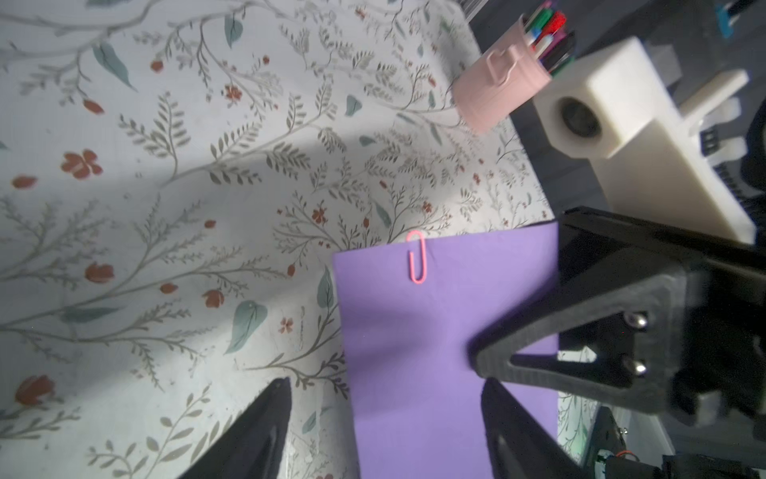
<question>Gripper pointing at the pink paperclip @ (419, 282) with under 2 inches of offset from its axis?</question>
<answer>yes</answer>
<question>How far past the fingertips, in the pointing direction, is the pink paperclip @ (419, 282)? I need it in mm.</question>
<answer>roughly 30 millimetres</answer>
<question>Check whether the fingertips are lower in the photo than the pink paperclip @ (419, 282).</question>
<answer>yes</answer>
